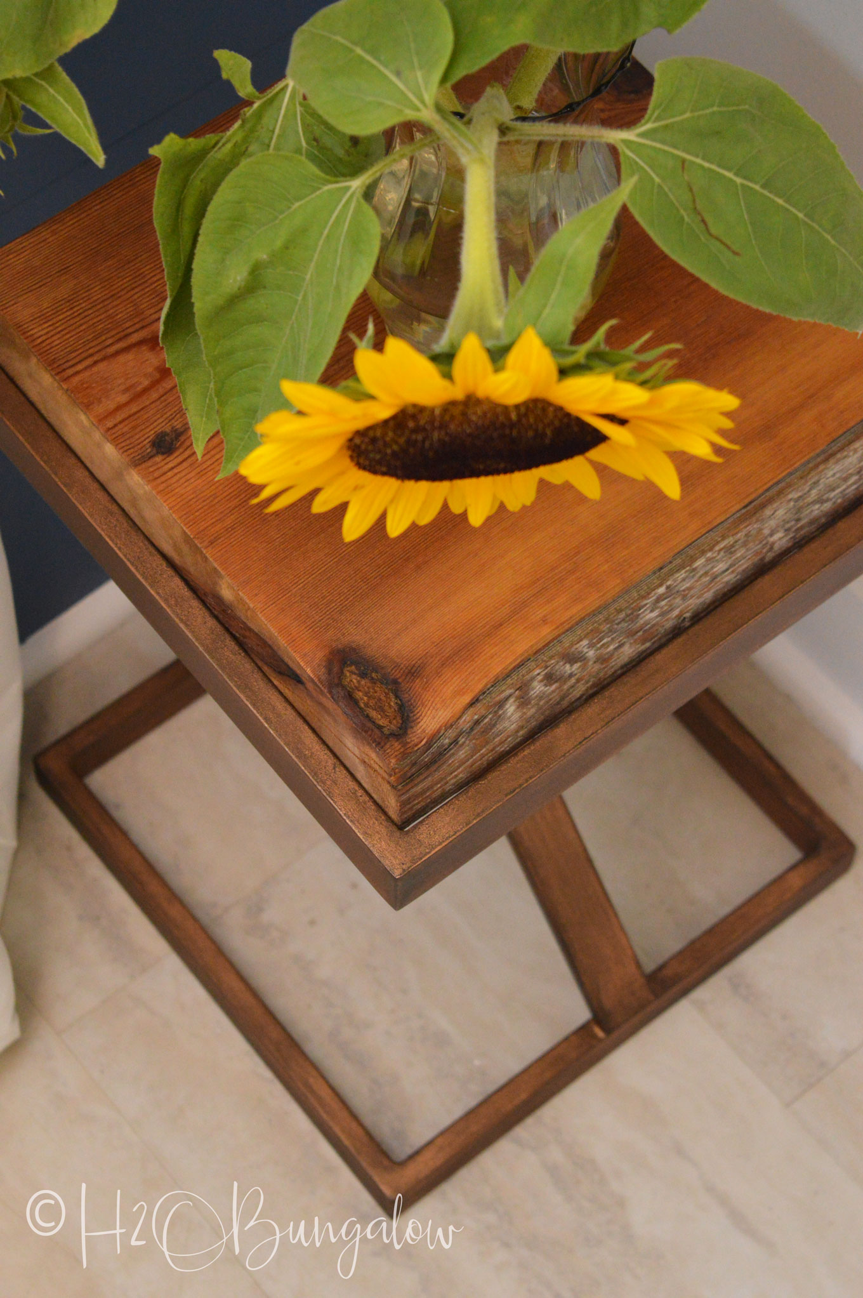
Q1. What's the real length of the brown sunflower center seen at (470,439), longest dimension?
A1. 8.5 centimetres.

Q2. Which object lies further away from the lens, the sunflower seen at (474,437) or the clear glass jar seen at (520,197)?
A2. The clear glass jar.

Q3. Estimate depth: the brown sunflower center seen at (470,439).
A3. 63.0 centimetres.

